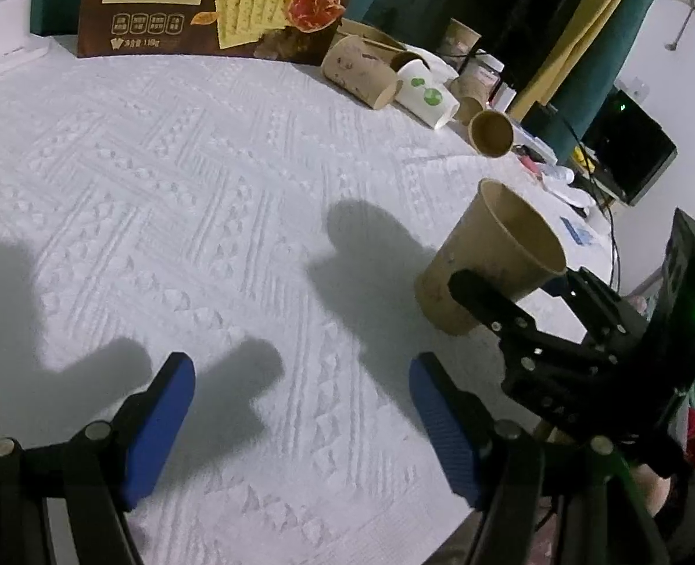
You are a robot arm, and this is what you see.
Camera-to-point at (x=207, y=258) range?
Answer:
0.184 m
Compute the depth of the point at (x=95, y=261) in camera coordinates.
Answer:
0.149 m
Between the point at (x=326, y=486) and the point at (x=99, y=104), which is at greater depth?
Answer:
the point at (x=99, y=104)
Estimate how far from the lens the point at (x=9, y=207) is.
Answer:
0.134 m
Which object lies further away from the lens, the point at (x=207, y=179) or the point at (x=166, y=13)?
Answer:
the point at (x=166, y=13)
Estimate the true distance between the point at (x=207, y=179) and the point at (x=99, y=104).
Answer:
0.134 m
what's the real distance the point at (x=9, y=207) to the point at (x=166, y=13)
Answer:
0.279 m
